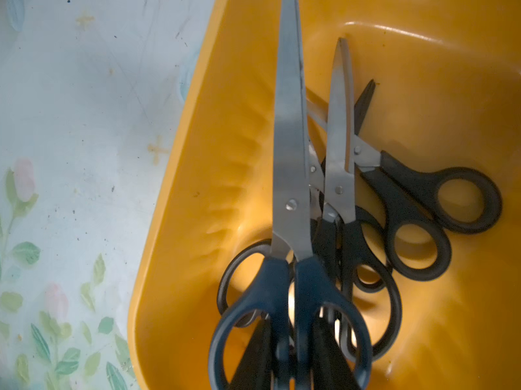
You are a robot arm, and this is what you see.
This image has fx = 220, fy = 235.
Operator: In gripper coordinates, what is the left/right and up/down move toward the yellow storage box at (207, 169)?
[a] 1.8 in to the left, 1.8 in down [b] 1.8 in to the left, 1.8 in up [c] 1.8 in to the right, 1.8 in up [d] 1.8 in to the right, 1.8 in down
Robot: [b] 1.8 in to the left, 1.8 in up
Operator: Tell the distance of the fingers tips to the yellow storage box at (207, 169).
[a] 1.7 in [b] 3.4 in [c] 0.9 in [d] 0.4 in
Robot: [b] 3.4 in
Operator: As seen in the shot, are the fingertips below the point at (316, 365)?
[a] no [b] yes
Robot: [a] no
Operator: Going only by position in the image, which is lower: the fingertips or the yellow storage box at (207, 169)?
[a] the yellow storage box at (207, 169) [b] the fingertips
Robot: [b] the fingertips
